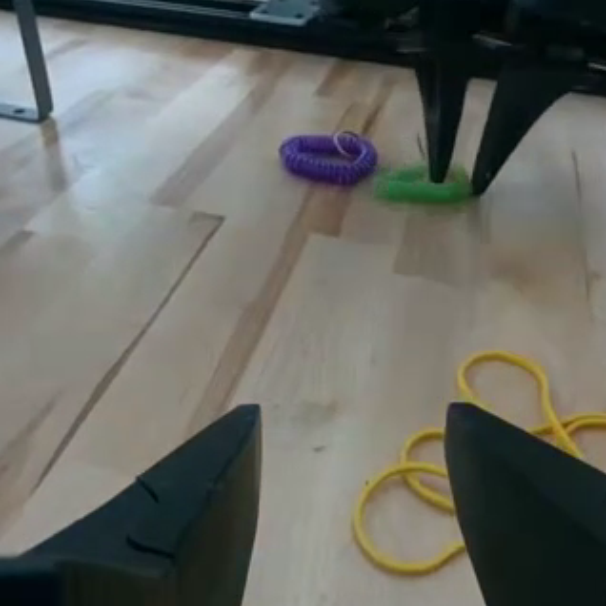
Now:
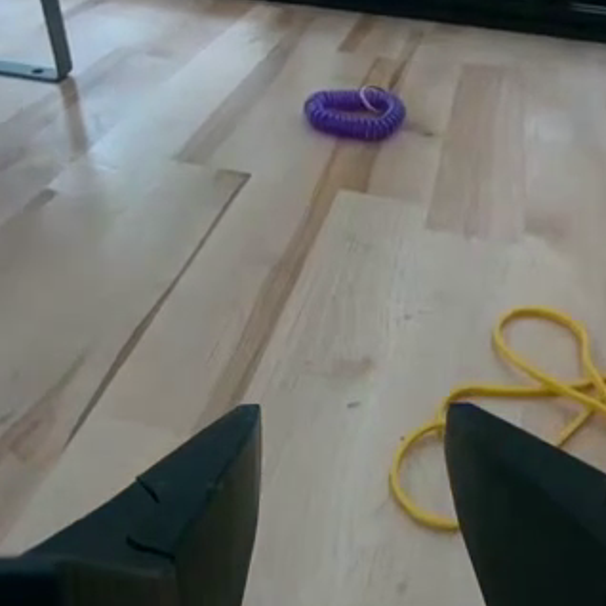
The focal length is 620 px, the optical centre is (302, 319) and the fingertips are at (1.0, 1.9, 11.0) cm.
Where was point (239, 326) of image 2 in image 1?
[209, 370]
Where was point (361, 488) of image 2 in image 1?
[324, 533]
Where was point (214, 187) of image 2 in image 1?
[189, 230]
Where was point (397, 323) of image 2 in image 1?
[364, 366]
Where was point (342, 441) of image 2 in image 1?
[307, 485]
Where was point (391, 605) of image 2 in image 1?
out of view
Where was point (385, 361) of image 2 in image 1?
[352, 405]
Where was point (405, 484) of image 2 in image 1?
[367, 529]
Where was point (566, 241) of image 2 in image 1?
[530, 286]
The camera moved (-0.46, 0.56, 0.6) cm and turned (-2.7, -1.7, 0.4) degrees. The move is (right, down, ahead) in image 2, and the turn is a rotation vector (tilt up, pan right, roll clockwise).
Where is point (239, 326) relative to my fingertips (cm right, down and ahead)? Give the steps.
Match in image 1: (209, 370)
Lens distortion: small
With the camera's turn undone = (209, 370) rotated by (2.7, 1.7, -0.4) degrees = (228, 341)
Disparity in y = 341 − 326 = 15 px
Pixels from centre = 341 − 319 = 22 px
Depth = (focal length × move down − pixels from centre × move ahead) ÷ disparity = (620 × 0.56 − 22 × 0.6) ÷ 15 = (347.2 − 13.2) ÷ 15 = 334 ÷ 15 = 22.3 cm
Right of the camera = (x − centre x) × depth ÷ focal length = (239 − 302) × 22.3 ÷ 620 = -2.3 cm
Down from the camera = (y − centre y) × depth ÷ focal length = (326 − 319) × 22.3 ÷ 620 = 0.3 cm
From the fingertips = (right, down, depth) − fingertips = (-2.3, 0.3, 22.3) − (1.0, 1.9, 11.0) = (-3.3, -1.6, 11.3) cm
Between the fingers? no
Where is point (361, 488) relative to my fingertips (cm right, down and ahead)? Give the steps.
Match in image 1: (324, 533)
Lens distortion: small
With the camera's turn undone = (324, 533) rotated by (2.7, 1.7, -0.4) degrees = (343, 501)
Disparity in x = 343 − 361 = -18 px
Pixels from centre = 343 − 302 = 41 px
Depth = (focal length × move right − pixels from centre × move ahead) ÷ disparity = (620 × (-0.46) − 41 × 0.6) ÷ (-18) = (-285.2 − 24.6) ÷ (-18) = -309.8 ÷ (-18) = 17.2 cm
Right of the camera = (x − centre x) × depth ÷ focal length = (361 − 302) × 17.2 ÷ 620 = 1.6 cm
Down from the camera = (y − centre y) × depth ÷ focal length = (488 − 319) × 17.2 ÷ 620 = 4.7 cm
From the fingertips = (right, down, depth) − fingertips = (1.6, 4.7, 17.2) − (1.0, 1.9, 11.0) = (0.6, 2.8, 6.2) cm
Between the fingers? no
